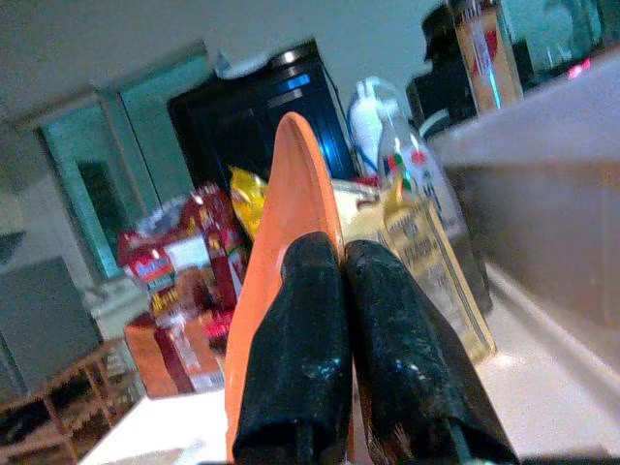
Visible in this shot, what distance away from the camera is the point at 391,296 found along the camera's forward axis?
0.220 ft

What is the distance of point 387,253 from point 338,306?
2.2 cm

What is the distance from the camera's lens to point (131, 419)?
1.711 ft

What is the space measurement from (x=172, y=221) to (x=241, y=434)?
1.675 feet

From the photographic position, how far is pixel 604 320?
250 mm

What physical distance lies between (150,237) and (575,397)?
0.49m

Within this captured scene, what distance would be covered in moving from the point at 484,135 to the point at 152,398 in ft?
1.76

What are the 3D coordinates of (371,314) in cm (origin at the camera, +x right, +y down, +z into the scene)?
(1.0, 1.4, 6.6)

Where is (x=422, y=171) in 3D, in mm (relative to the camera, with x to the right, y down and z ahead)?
(122, -61, 426)

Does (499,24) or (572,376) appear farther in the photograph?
(499,24)

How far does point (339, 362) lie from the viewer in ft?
0.19

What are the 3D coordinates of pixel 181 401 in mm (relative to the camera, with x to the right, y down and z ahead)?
(-175, 235, 525)

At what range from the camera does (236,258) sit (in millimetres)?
501

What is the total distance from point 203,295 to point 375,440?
476mm

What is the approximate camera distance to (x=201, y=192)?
20.21 inches

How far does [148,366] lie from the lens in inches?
21.21

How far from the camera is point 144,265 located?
1.689ft

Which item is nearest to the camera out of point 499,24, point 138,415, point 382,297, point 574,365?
point 382,297

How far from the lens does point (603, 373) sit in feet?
0.87

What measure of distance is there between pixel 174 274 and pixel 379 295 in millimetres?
479

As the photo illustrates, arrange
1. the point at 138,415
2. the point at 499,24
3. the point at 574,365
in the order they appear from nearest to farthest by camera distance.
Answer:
the point at 574,365 → the point at 499,24 → the point at 138,415

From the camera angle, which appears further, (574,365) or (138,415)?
(138,415)

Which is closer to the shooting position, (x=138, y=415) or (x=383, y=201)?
(x=383, y=201)
